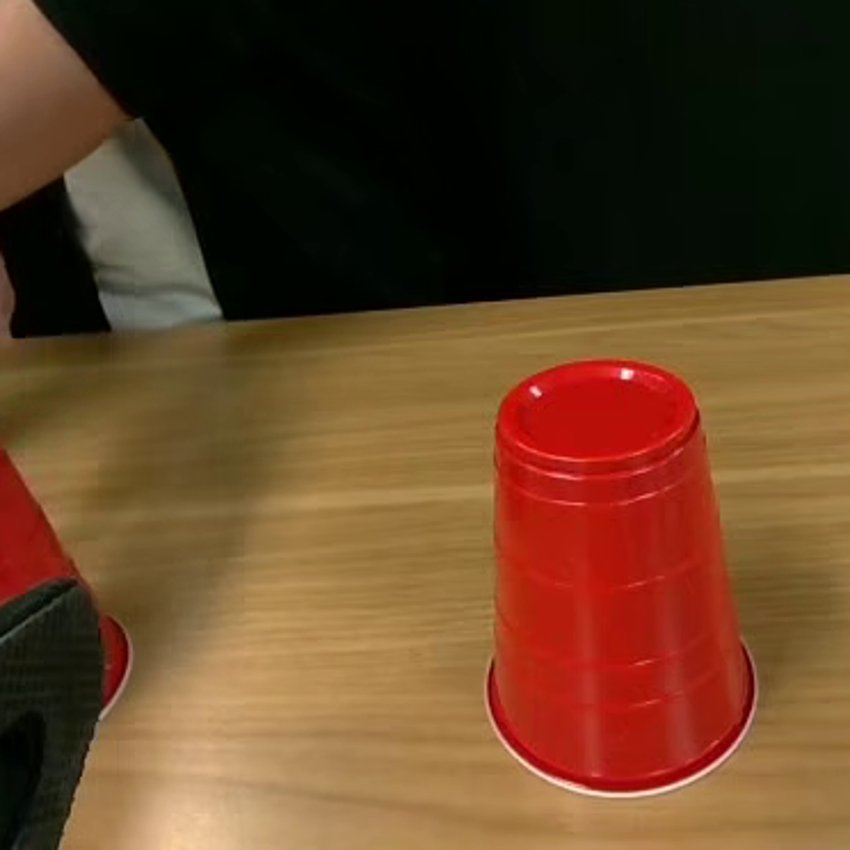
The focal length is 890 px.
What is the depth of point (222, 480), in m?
0.47
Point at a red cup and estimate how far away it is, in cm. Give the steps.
Location: (620, 684)
Opposite edges: (621, 362), (621, 794)
Size in the image = 794 - 362 = 432 px
True size ≈ 13.6 cm
Distance = focal length × true size / size in the image = 890 × 13.6 / 432 = 28.0 cm
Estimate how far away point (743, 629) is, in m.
0.33
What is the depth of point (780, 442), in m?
0.44
